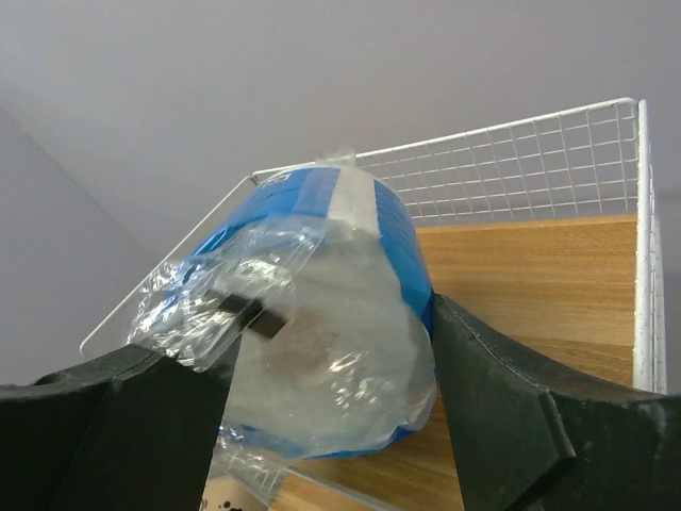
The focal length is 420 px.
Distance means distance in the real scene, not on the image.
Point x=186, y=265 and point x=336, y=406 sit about 7.0cm from each other.
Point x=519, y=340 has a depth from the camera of 20.9cm.
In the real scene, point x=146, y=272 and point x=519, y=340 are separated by 68.4cm, point to point.
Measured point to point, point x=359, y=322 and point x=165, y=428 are 6.1cm apart.
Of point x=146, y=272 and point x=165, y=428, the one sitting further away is point x=146, y=272.
